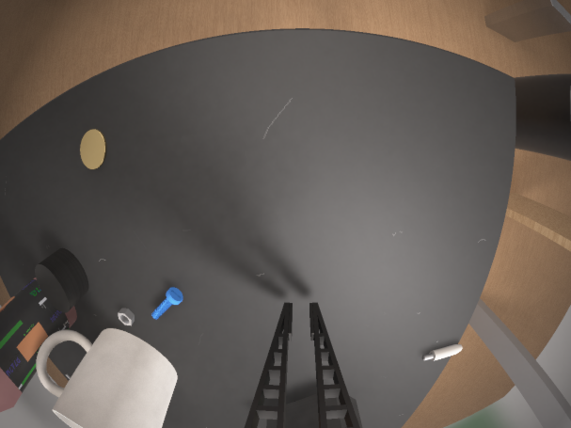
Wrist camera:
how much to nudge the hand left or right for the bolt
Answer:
Left: 3.2 inches.
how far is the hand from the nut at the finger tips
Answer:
5.3 inches.
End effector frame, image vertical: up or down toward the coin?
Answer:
Up.
